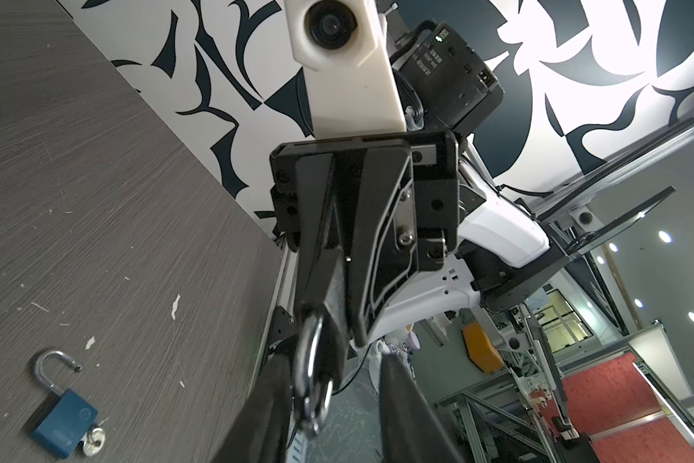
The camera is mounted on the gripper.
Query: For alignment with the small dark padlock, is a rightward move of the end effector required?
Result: No.
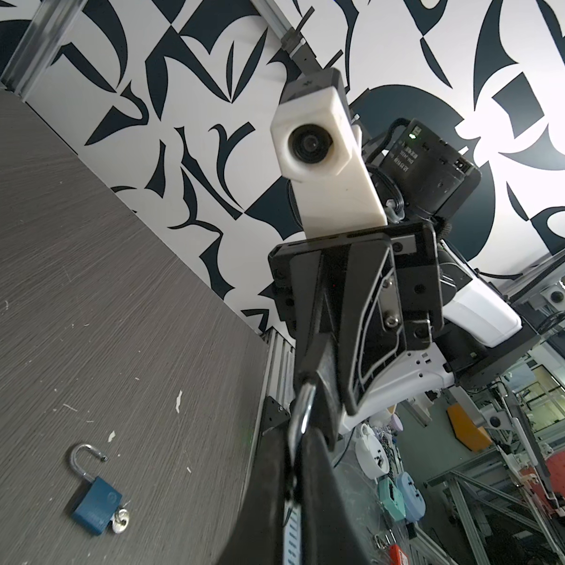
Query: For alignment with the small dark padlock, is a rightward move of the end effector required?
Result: No.
